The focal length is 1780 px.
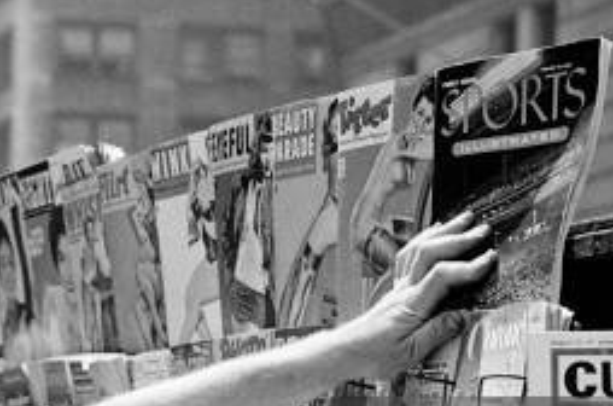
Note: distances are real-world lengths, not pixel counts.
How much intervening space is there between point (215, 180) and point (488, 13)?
85.1 feet

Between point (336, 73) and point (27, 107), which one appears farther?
point (27, 107)

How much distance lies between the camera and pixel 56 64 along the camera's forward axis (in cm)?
5207

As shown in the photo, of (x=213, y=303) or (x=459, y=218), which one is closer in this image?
(x=459, y=218)

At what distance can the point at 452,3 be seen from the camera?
29337mm

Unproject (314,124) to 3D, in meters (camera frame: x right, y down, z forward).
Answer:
(0.01, -0.13, 2.90)

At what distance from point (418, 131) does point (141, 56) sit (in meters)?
51.2

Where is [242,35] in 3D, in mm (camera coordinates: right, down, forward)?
(-1969, -5130, 54930)

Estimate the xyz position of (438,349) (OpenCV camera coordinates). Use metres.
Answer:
(0.19, 0.21, 2.57)

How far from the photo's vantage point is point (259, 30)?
55001mm

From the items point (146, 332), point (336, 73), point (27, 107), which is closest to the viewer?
point (146, 332)

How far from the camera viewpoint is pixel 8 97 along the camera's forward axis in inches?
2037

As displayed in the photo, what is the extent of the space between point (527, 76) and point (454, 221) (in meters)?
0.25

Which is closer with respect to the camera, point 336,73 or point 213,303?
point 213,303

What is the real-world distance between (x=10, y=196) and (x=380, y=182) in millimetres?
1491

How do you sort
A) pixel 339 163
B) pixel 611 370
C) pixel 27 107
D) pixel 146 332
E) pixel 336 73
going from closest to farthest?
pixel 611 370 < pixel 339 163 < pixel 146 332 < pixel 336 73 < pixel 27 107

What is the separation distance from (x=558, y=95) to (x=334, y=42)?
31930 mm

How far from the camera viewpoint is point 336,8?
3263 cm

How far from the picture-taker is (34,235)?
3.92 meters

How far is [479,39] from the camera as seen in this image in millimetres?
28759

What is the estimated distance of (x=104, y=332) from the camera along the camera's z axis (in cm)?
366

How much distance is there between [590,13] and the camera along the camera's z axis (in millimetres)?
26645

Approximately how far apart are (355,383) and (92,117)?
49.6 metres
